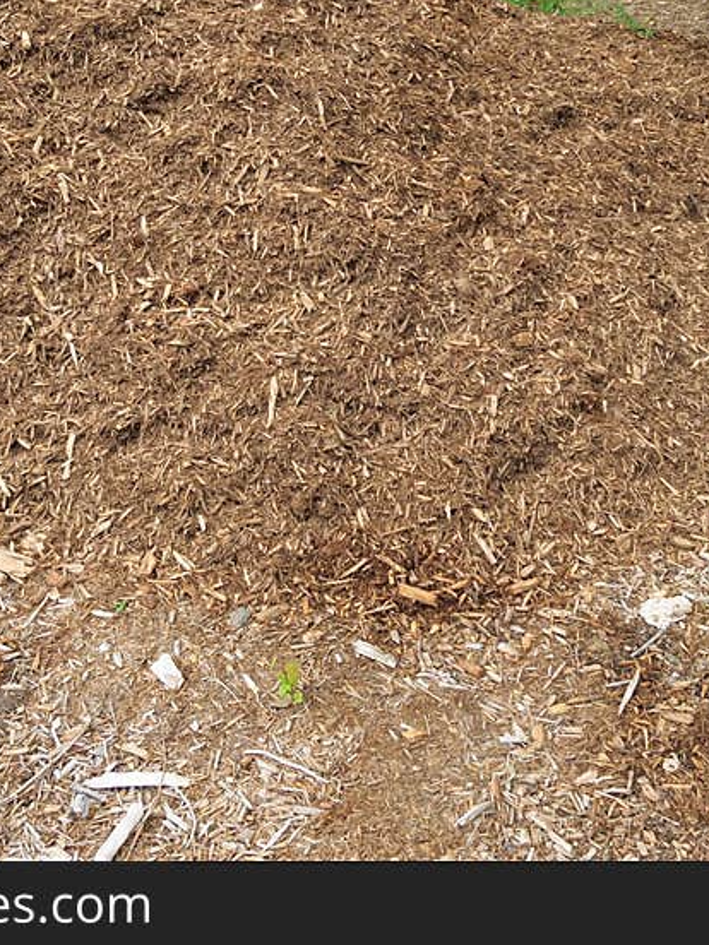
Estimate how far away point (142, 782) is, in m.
2.229
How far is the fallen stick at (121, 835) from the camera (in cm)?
212.9
